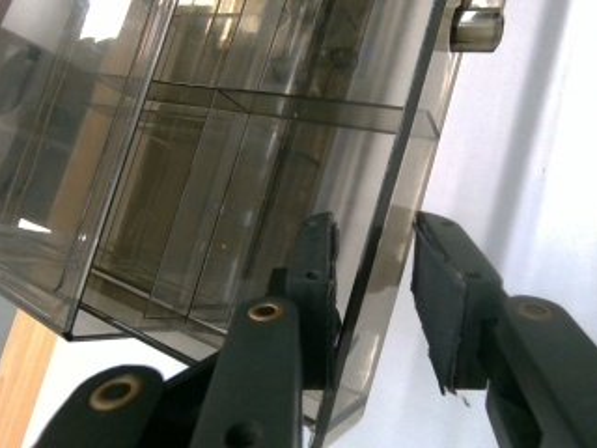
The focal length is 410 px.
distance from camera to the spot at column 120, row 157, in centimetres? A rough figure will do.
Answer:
Approximately 10 cm
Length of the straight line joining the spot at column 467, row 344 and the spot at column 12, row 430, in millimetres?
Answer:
Approximately 380 mm
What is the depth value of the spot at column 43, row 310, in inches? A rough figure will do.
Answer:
Approximately 5 in
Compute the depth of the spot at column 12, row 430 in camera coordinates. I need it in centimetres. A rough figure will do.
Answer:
Approximately 33 cm
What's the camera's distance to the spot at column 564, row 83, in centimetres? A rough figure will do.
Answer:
Approximately 15 cm
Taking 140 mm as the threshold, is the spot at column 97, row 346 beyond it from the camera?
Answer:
Yes
